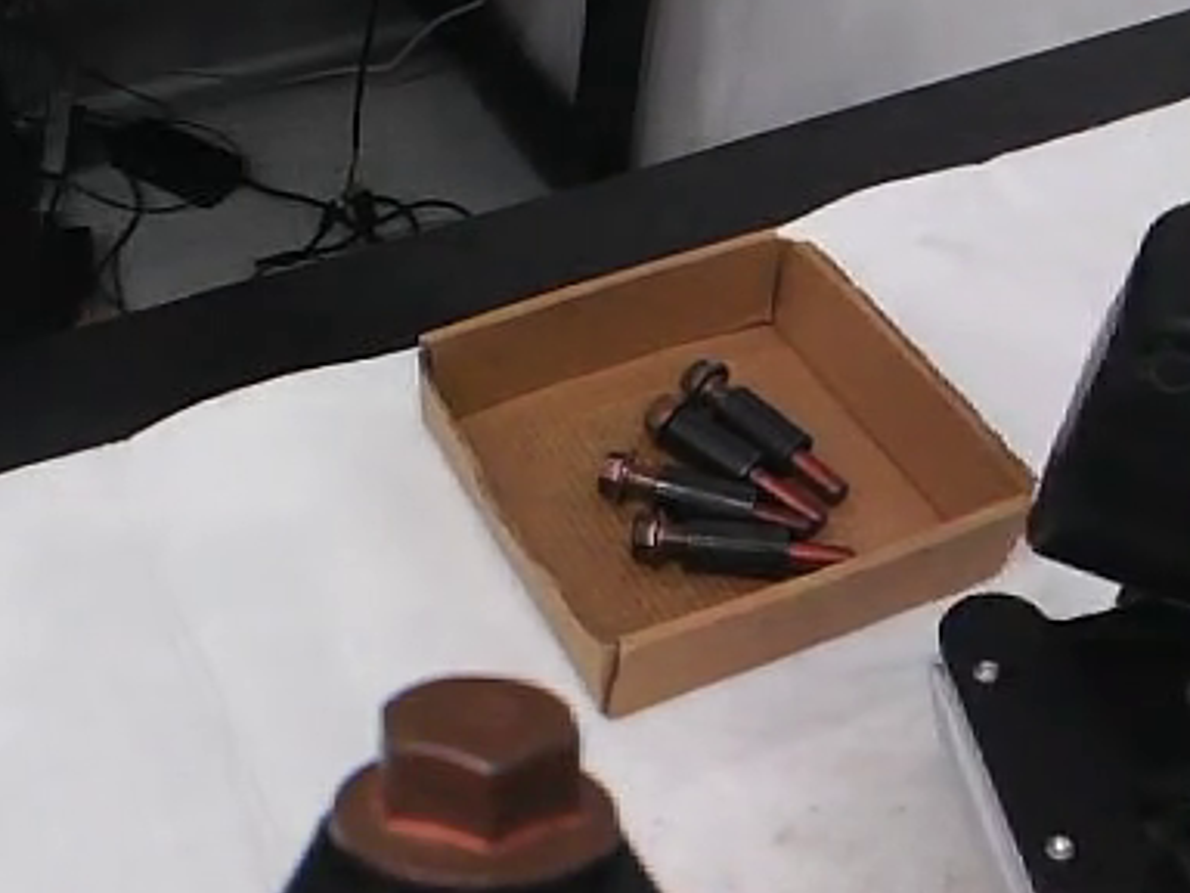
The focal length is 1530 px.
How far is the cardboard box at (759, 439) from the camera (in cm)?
53.9
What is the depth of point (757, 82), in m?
1.548
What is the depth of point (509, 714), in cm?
10.4
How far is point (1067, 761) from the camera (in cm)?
31.3
